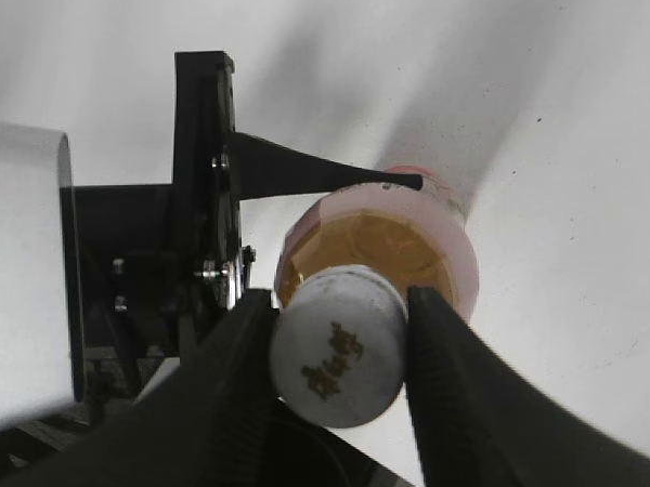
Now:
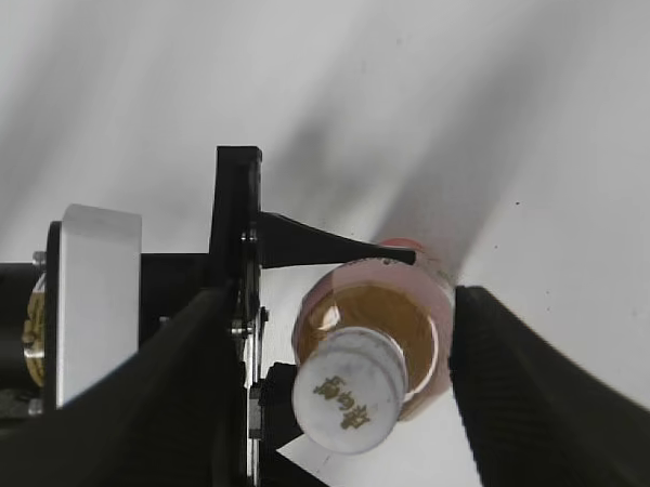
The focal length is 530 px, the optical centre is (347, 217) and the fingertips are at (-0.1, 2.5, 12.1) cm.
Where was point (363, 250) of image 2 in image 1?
[359, 175]
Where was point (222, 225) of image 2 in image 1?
[187, 150]
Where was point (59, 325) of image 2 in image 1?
out of view
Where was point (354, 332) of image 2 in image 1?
[343, 276]
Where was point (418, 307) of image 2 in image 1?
[425, 241]
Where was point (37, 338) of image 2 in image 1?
out of view
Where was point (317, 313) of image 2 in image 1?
[302, 251]
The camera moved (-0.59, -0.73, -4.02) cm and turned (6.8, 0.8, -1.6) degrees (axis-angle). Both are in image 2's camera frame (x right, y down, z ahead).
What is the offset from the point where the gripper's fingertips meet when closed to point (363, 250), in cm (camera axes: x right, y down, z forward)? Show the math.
In image 1: (359, 175)
Lens distortion: small
Corrected for the turn = (359, 175) rotated by (-6.8, -0.8, 1.6) degrees = (352, 238)
Shift in y = 238 - 250 = -12 px
Pixels from centre = 238 - 217 = 21 px
Depth = (focal length * move down - pixels from centre * move ahead) / shift = (530 * (-0.73) - 21 * (-4.02)) / (-12) = (-386.9 - (-84.42)) / (-12) = -302.48 / (-12) = 25.2 cm
Right of the camera = (x - centre x) * depth / focal length = (363 - 347) * 25.2 / 530 = 0.8 cm
Down from the camera = (y - centre y) * depth / focal length = (250 - 217) * 25.2 / 530 = 1.6 cm
Offset = (right, down, depth) - fingertips = (0.8, 1.6, 25.2) - (-0.1, 2.5, 12.1) = (0.9, -0.9, 13.1) cm
Between the fingers? no
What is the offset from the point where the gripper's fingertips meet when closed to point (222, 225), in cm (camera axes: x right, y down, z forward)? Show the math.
In image 1: (187, 150)
Lens distortion: small
Corrected for the turn = (187, 150) rotated by (-6.8, -0.8, 1.6) degrees = (181, 209)
Shift in x = 181 - 222 = -41 px
Pixels from centre = 181 - 347 = -166 px
Depth = (focal length * move right - pixels from centre * move ahead) / shift = (530 * (-0.59) - (-166) * (-4.02)) / (-41) = (-312.7 - 667.32) / (-41) = -980.02 / (-41) = 23.9 cm
Right of the camera = (x - centre x) * depth / focal length = (222 - 347) * 23.9 / 530 = -5.6 cm
Down from the camera = (y - centre y) * depth / focal length = (225 - 217) * 23.9 / 530 = 0.4 cm
Offset = (right, down, depth) - fingertips = (-5.6, 0.4, 23.9) - (-0.1, 2.5, 12.1) = (-5.5, -2.1, 11.8) cm
Between the fingers? no
